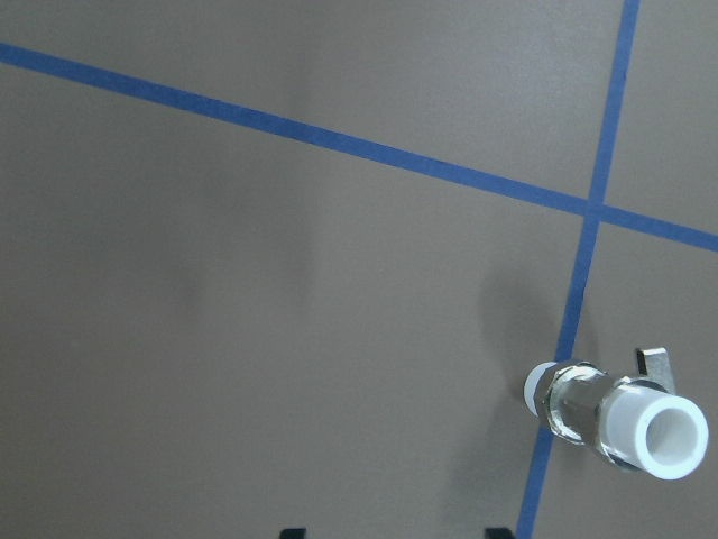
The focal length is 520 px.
the point at x=203, y=210 depth from viewpoint ... 28.3 cm
camera depth of the point at x=393, y=376 ... 29.3 cm
depth at the point at x=560, y=302 ... 30.6 cm
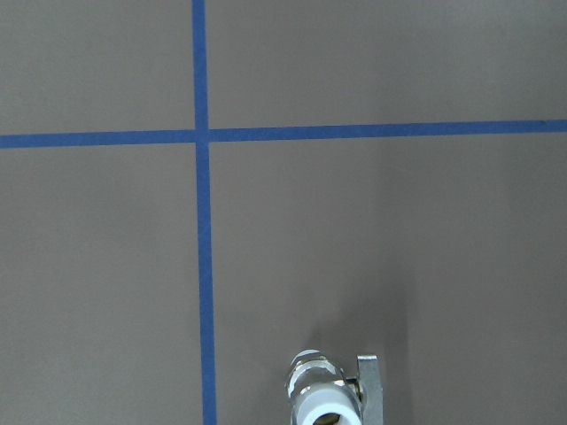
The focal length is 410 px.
the point at x=309, y=317 depth from viewpoint ... 31.4 cm
camera depth of the point at x=470, y=382 ... 31.9 cm
depth at the point at x=486, y=114 ... 32.1 cm
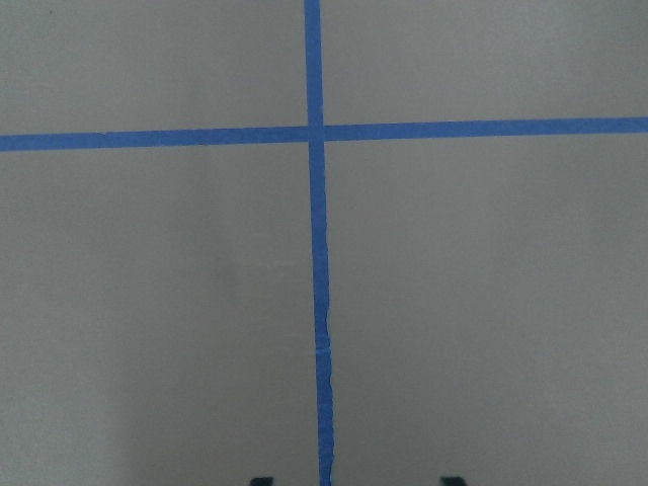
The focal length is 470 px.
the point at x=383, y=132 depth from viewpoint ... 29.8 cm
camera depth of the point at x=352, y=242 ... 29.9 cm
depth at the point at x=372, y=467 ... 30.3 cm
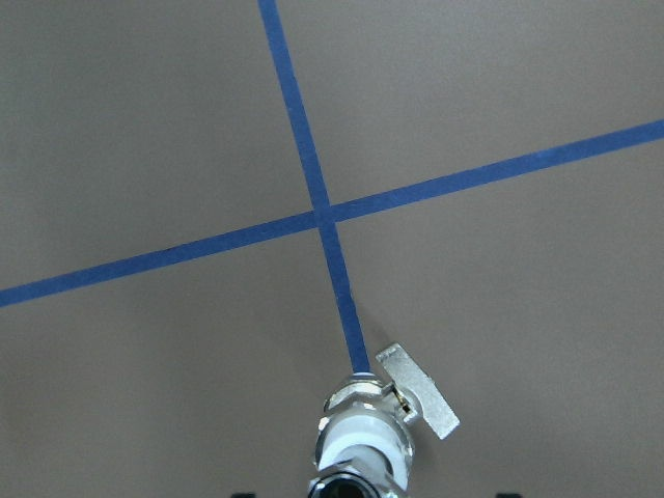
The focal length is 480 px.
the point at x=351, y=123 depth from viewpoint ... 27.7 cm
camera depth of the point at x=359, y=188 ... 27.6 cm
depth at the point at x=81, y=313 ... 29.2 cm
